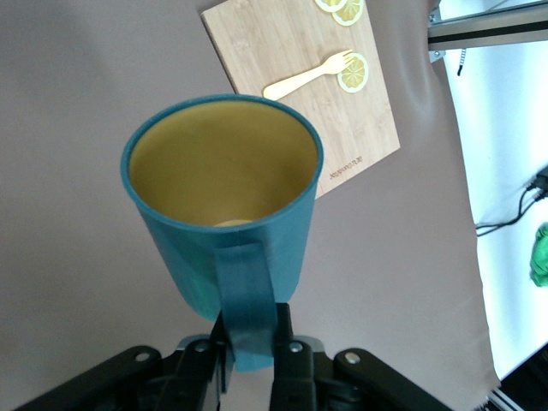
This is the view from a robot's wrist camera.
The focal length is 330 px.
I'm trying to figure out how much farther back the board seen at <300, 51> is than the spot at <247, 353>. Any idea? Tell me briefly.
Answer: Close to 36.2cm.
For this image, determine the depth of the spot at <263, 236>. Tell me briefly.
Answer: Somewhere near 11.7cm.
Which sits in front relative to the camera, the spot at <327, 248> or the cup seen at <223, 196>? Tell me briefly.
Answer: The cup seen at <223, 196> is closer to the camera.
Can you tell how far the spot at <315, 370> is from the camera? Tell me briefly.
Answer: Roughly 11.2cm from the viewpoint.
